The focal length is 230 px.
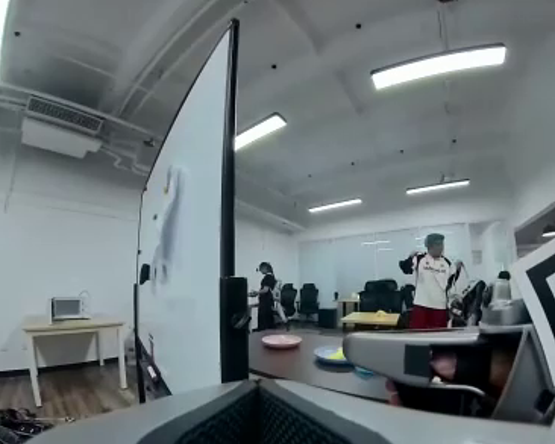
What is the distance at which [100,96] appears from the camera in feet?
7.673

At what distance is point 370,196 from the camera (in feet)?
18.909

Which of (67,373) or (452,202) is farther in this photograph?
(452,202)

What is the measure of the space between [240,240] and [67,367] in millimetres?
3840

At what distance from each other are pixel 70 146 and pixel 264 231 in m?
4.275

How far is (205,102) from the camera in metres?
0.475

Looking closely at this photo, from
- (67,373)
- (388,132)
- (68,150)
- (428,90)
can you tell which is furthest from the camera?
(388,132)

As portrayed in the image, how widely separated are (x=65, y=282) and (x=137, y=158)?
188.8cm

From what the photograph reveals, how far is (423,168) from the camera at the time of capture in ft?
16.046

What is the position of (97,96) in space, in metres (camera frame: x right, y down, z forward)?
(-2.176, -1.701, 2.321)

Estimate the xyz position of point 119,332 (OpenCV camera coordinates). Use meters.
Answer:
(-1.632, 1.075, 1.841)

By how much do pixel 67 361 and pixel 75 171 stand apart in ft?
8.298

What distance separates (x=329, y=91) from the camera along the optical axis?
3.035 m

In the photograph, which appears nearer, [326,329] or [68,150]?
[68,150]

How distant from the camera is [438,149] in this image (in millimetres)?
4165

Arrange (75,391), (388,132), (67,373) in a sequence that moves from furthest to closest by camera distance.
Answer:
(388,132) → (67,373) → (75,391)

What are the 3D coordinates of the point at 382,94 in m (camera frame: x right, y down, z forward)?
(1.473, -1.837, 3.030)

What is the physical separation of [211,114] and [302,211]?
6219 mm

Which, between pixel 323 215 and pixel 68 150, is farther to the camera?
pixel 323 215

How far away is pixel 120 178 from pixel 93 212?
0.688 meters

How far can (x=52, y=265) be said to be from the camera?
6.743 feet

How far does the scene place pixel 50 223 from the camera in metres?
2.148

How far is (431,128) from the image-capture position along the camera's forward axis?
3.606 meters
